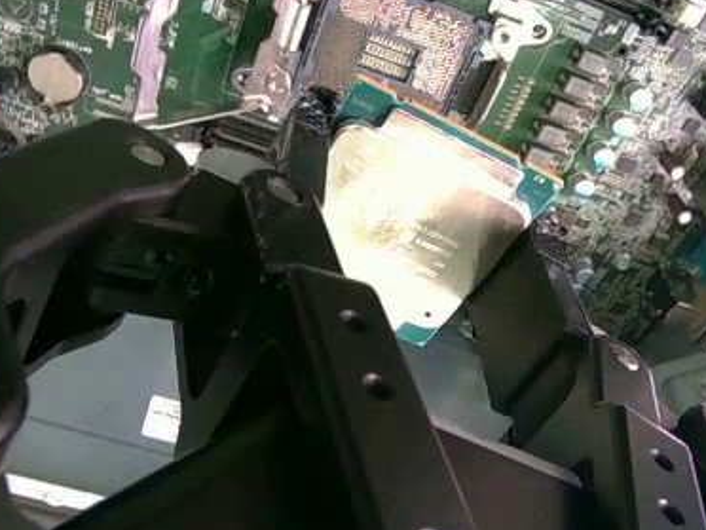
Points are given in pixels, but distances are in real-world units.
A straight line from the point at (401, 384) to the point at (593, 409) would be 0.038 metres long.
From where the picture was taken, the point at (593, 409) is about 0.106 metres away.
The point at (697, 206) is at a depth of 0.300 metres.
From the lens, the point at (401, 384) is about 0.083 metres away.
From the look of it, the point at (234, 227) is 0.111 metres from the camera.
